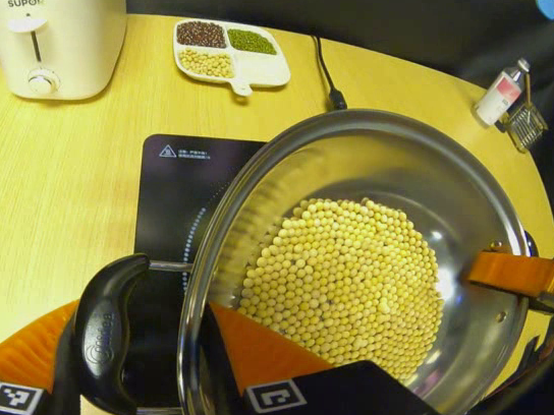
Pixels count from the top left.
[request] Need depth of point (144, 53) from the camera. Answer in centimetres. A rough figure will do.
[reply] 35 cm
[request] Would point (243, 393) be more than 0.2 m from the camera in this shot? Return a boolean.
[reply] false
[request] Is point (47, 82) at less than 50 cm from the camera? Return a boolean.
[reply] true
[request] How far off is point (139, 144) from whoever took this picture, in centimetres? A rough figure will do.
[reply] 29 cm
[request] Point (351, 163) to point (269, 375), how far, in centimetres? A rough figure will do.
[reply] 17 cm
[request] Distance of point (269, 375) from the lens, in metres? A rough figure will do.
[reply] 0.09 m
